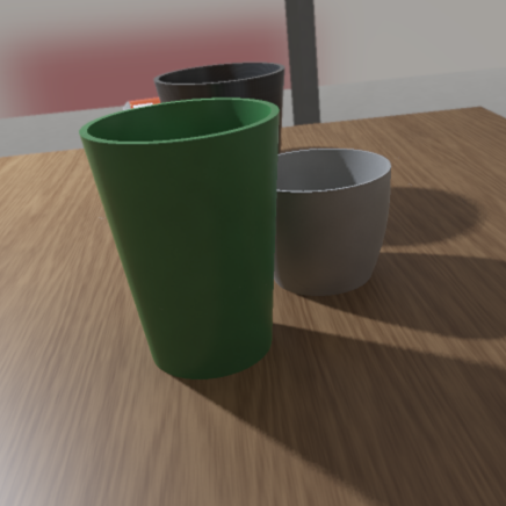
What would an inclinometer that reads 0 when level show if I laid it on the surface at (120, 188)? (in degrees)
84
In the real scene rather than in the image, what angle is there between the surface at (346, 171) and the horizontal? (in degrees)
87
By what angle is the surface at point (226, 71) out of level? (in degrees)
82
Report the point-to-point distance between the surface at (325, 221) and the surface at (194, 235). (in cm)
8.6
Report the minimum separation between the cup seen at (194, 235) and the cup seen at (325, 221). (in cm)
1.5
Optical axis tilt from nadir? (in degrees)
67
